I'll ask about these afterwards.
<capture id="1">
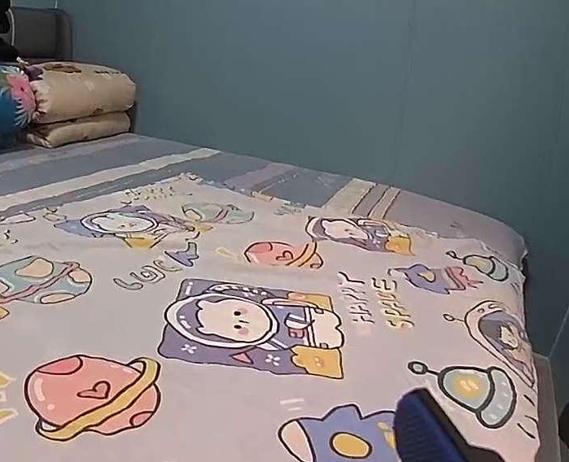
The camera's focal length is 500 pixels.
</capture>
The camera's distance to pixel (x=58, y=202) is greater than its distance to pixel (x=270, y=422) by 61 cm.
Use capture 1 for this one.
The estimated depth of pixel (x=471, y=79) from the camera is 171 cm.
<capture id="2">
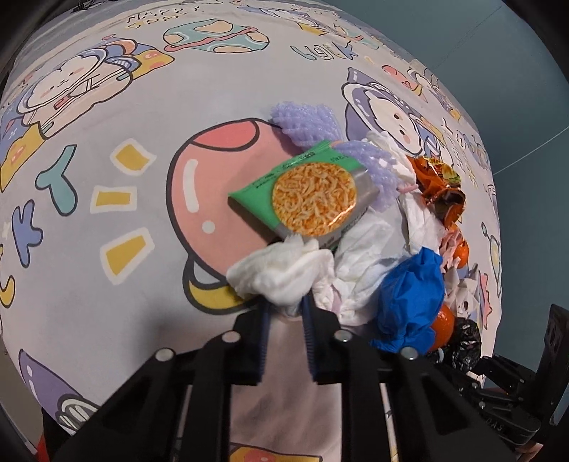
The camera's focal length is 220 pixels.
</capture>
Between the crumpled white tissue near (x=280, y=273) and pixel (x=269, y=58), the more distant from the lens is pixel (x=269, y=58).
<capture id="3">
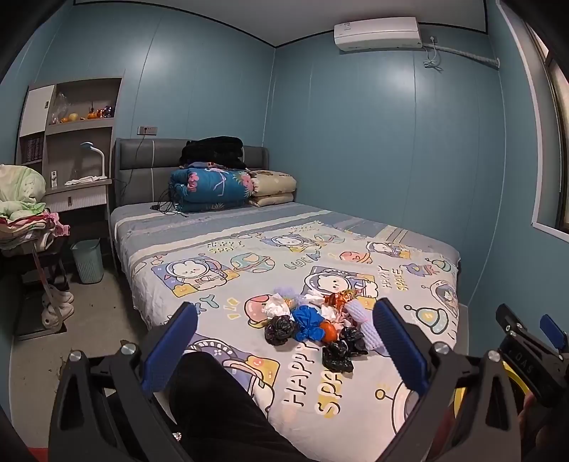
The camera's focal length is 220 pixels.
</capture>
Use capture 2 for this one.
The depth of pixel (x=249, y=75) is 20 cm.
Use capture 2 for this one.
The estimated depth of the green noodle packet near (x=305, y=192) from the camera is 13 cm.
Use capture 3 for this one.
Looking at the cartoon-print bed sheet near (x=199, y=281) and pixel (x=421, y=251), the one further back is pixel (x=421, y=251).
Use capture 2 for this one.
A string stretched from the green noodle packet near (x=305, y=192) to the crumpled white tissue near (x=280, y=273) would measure 5 cm.
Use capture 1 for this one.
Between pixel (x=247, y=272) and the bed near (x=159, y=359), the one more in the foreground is the bed near (x=159, y=359).
